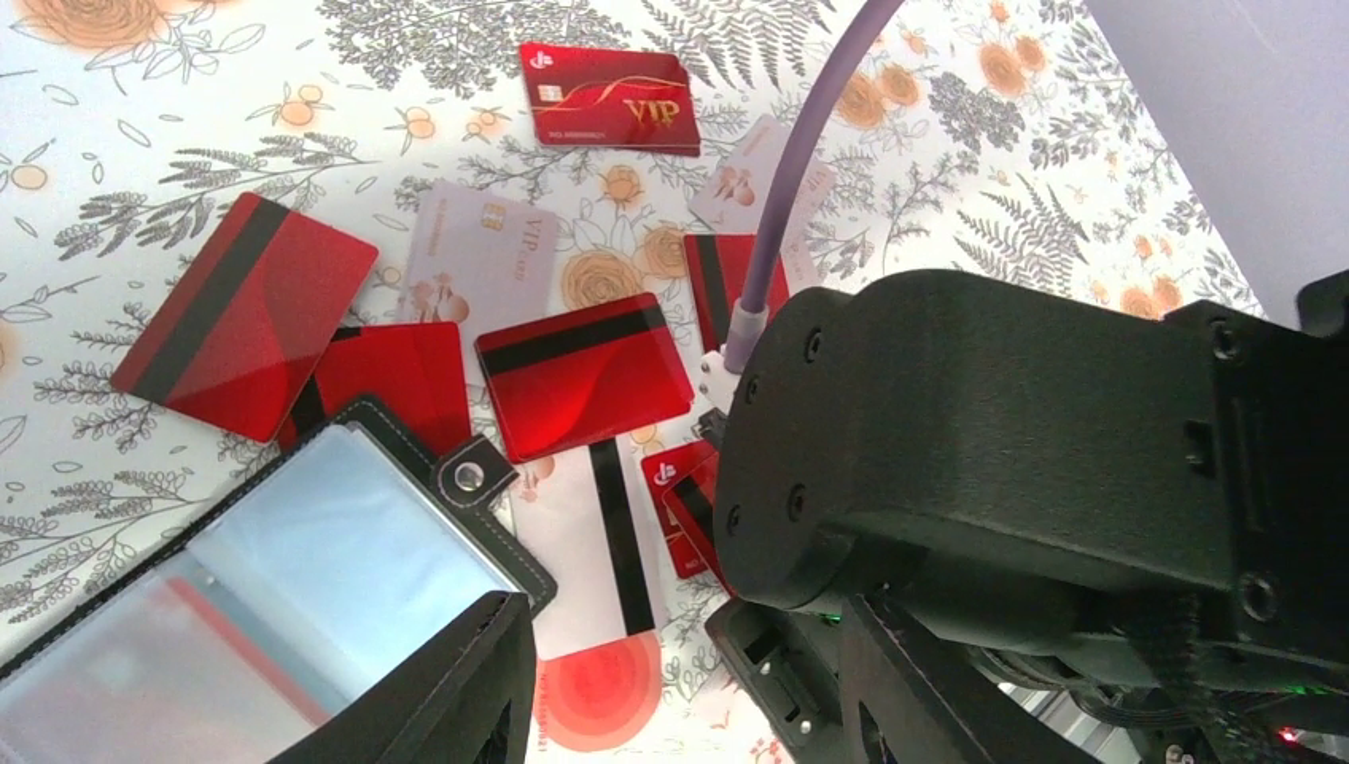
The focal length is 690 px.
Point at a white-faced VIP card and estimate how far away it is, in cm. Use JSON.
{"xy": [484, 237], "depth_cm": 29.2}
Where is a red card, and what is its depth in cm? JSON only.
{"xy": [221, 357], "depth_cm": 24.1}
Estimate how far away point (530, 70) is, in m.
0.32
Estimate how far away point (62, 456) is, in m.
0.22
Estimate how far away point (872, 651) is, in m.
0.08
